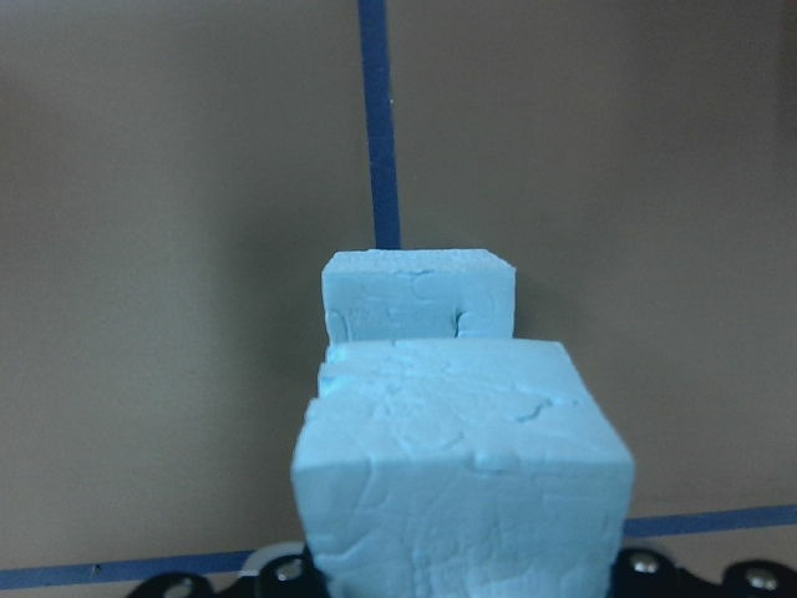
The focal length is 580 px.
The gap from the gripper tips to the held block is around 6.1 cm.
